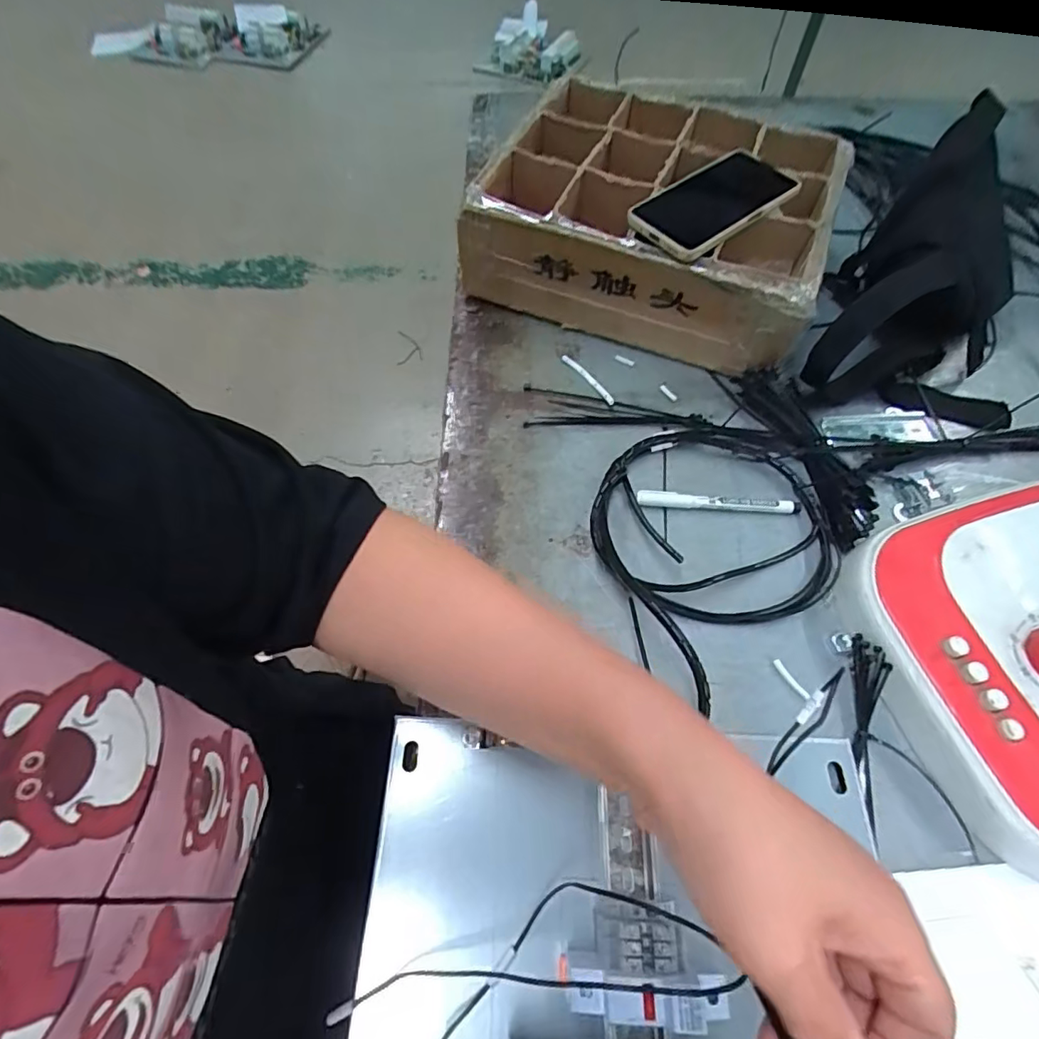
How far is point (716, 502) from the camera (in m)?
0.456
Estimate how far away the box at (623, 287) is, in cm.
58.9
